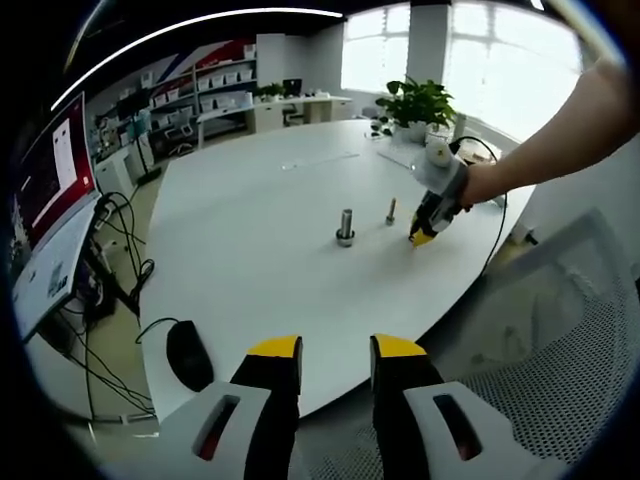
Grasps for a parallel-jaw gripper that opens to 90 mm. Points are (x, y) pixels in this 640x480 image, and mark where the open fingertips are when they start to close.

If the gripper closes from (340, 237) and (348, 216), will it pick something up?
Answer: Yes

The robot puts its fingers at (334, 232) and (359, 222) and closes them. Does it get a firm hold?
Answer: Yes

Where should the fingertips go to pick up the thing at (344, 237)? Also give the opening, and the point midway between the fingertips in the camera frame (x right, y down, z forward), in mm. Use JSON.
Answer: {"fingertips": [[333, 232], [358, 220]], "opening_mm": 57, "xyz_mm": [25, -29, 374]}

